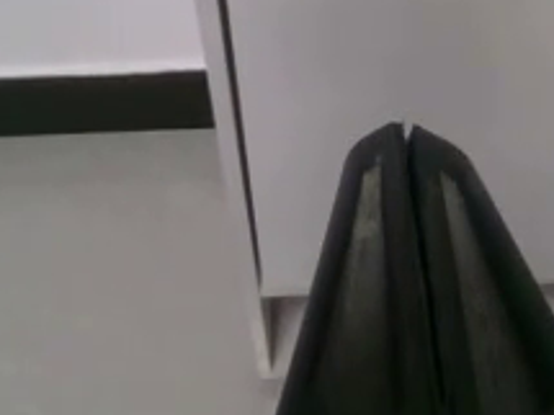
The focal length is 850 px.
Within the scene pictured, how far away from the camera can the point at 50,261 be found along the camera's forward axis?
62.7 cm

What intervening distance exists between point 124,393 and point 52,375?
5.2cm

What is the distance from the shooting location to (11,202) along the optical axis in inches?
25.74

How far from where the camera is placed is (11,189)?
0.66 metres

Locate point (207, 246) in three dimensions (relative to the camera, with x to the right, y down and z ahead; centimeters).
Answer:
(-5.3, 2.8, 63.1)

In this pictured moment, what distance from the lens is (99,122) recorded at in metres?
0.67

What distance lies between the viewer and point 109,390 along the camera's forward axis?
576 millimetres

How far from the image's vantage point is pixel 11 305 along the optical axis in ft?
2.00

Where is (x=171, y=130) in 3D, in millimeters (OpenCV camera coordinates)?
(-86, -62, 681)

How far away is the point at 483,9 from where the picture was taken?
12.08 inches

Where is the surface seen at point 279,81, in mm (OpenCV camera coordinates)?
(0, -50, 335)

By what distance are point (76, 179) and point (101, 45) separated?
0.359 feet

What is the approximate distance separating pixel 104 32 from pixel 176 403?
10.46 inches

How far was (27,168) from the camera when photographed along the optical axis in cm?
66.9

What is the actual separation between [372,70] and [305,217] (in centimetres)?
10.2

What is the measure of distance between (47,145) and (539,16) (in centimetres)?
46.5

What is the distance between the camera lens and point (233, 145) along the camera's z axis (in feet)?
1.19
